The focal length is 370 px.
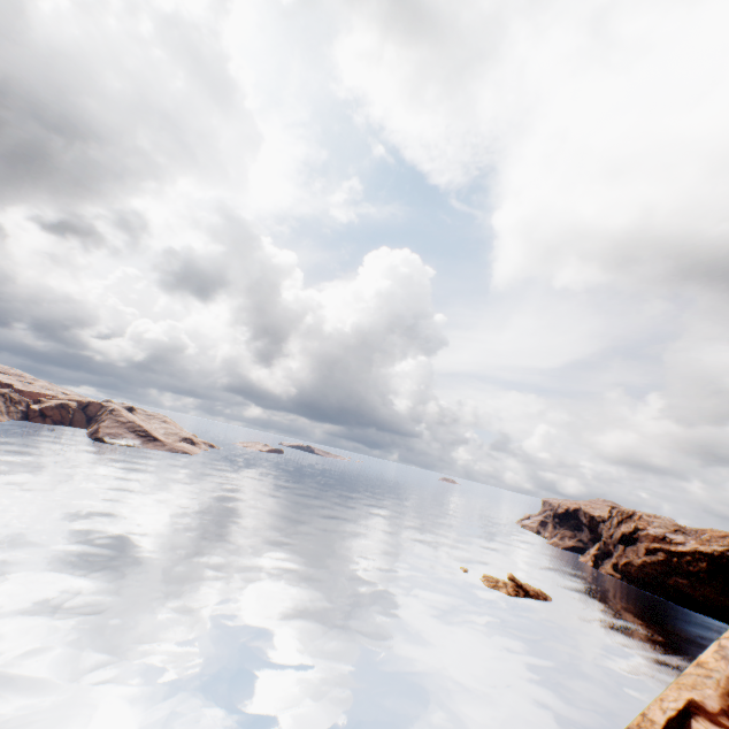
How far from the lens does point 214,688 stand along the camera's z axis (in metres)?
23.0

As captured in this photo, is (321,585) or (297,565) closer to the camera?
(321,585)

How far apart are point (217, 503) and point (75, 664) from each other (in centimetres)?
4720

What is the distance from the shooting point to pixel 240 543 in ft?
163

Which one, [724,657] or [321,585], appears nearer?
[724,657]

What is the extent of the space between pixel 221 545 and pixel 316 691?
89.2ft

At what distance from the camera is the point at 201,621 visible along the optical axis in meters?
29.8

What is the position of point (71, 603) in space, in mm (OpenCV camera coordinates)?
(-22702, 18640, 28329)

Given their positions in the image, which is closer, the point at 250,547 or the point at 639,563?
the point at 250,547

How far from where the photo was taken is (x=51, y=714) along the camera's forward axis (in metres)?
18.7

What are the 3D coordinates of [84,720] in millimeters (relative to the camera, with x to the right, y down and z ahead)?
(-14485, 18491, 18862)

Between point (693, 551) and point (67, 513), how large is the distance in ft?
335

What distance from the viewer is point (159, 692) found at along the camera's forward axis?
21.6 meters

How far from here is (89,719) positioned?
62.2ft

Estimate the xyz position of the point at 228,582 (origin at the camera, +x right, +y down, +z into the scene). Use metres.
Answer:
(-14.02, 22.57, 37.61)

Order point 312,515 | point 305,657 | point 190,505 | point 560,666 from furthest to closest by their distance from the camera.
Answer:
point 312,515 > point 190,505 > point 560,666 > point 305,657

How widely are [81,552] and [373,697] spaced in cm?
3156

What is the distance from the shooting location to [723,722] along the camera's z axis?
25.3 metres

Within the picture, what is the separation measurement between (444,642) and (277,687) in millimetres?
18337

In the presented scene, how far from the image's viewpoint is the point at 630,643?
4613 centimetres

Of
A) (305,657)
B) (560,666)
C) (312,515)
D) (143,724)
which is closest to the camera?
(143,724)

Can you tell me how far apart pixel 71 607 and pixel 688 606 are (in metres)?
96.6

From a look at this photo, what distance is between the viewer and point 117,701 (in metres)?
20.4
